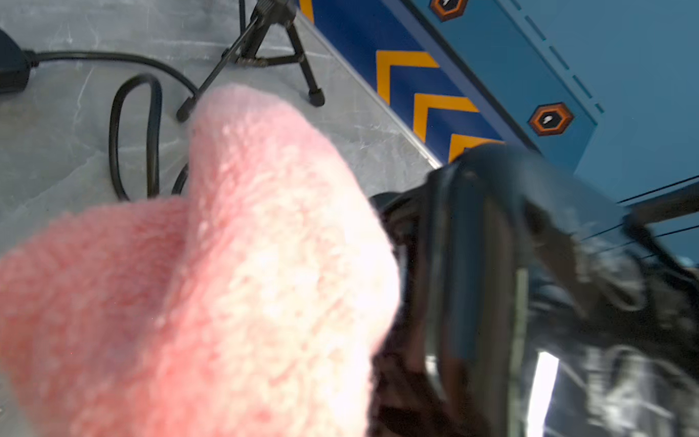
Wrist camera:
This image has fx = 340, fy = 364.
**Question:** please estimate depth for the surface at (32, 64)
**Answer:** Approximately 22.2 cm

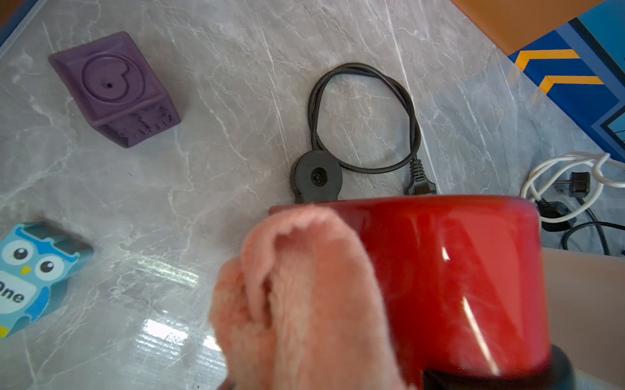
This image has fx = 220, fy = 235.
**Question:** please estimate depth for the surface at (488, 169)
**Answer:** Approximately 37.1 cm

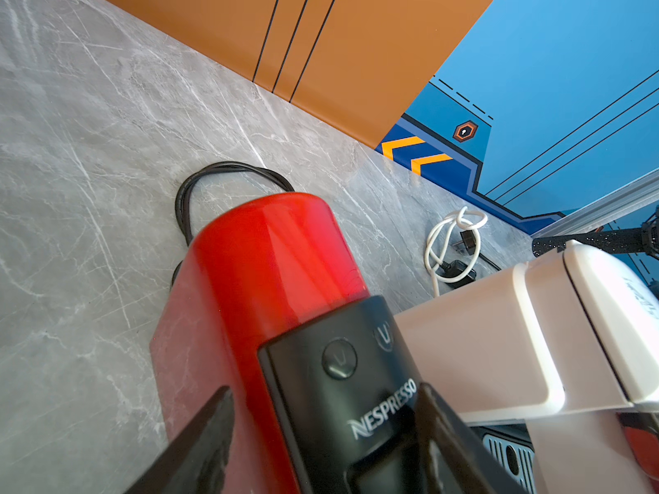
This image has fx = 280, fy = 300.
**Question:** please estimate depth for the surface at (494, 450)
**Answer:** Approximately 34.1 cm

